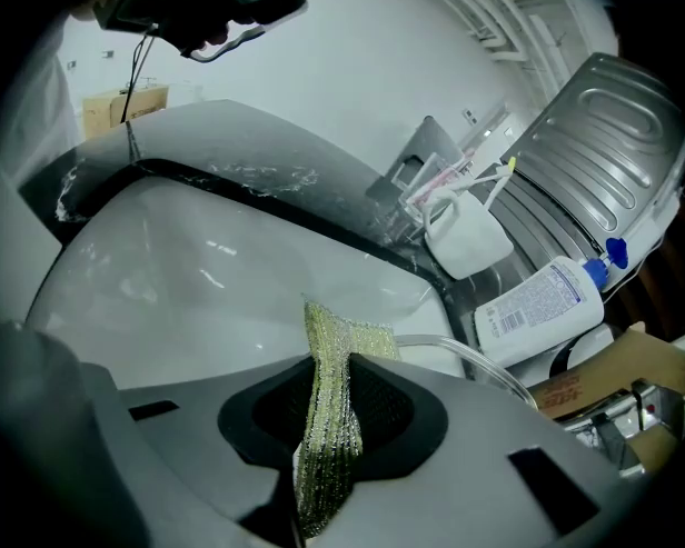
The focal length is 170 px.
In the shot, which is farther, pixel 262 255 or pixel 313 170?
pixel 313 170

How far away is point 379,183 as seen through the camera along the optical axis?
0.917 feet

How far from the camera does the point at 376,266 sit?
0.525ft

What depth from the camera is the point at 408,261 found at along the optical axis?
0.166 meters

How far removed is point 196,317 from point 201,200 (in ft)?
0.282

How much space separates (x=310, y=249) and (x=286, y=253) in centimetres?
2.0

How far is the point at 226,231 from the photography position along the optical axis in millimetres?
108

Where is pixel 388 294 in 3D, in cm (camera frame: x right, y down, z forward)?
(4.9, 2.1, 17.5)

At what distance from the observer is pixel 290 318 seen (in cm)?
13.9

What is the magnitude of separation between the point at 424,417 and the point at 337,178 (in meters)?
0.215

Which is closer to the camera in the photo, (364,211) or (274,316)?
(274,316)

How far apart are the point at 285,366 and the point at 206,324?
7.5 centimetres

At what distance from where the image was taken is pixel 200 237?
0.100 metres

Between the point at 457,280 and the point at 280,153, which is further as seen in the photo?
the point at 457,280

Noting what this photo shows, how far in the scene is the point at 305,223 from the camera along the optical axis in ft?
0.400

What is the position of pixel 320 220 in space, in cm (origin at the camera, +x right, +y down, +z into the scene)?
(-1.6, -4.0, 12.2)

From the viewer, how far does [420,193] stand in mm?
255
